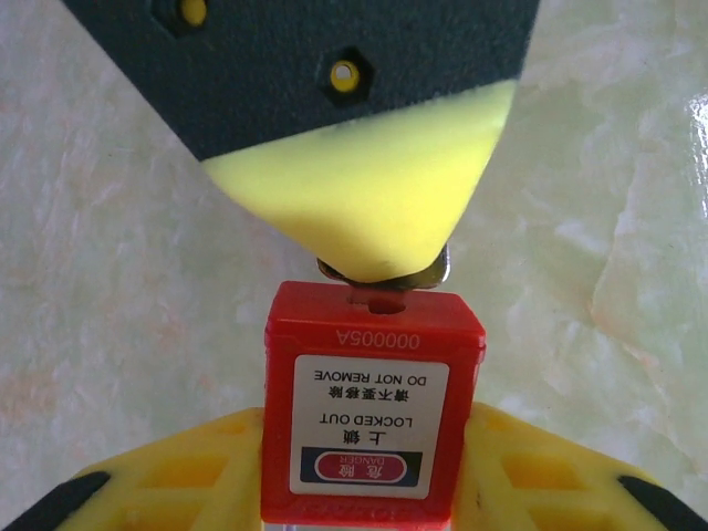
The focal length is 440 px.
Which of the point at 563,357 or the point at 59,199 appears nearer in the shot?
the point at 563,357

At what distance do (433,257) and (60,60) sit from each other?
51.5 centimetres

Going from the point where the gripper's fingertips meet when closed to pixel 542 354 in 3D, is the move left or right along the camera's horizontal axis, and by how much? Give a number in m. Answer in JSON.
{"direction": "right", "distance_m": 0.089}

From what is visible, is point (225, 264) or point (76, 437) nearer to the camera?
point (225, 264)

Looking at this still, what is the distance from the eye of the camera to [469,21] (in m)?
0.041

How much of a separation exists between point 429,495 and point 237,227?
247 millimetres

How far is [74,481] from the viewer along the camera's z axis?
6.2 cm

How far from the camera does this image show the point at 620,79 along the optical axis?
0.681 ft

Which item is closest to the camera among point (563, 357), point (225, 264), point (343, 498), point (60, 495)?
point (60, 495)

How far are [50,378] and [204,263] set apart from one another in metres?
0.193

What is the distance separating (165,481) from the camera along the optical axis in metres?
0.070

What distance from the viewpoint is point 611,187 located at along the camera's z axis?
203mm

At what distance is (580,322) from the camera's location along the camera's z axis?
0.660ft

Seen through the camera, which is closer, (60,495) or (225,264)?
(60,495)

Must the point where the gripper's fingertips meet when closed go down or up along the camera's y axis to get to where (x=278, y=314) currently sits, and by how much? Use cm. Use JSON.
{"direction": "up", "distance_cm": 2.1}

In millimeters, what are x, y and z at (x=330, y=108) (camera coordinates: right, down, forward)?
(-2, -16, 45)

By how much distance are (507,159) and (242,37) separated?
208 millimetres

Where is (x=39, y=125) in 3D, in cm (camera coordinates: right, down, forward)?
(-31.7, -14.1, 43.3)

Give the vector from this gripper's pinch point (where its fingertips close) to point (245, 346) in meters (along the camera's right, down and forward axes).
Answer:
(-0.072, 0.024, 0.189)

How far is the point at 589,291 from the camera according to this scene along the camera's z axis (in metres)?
0.201

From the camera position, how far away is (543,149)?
219 mm

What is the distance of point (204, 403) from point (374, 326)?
258mm

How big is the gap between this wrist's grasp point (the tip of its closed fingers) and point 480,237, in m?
0.153

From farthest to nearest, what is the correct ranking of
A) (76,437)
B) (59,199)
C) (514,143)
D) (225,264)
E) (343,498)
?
1. (59,199)
2. (76,437)
3. (225,264)
4. (514,143)
5. (343,498)

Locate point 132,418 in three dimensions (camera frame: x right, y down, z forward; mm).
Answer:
(-165, 114, 321)

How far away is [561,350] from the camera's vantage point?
0.667 ft

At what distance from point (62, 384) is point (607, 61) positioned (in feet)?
1.464
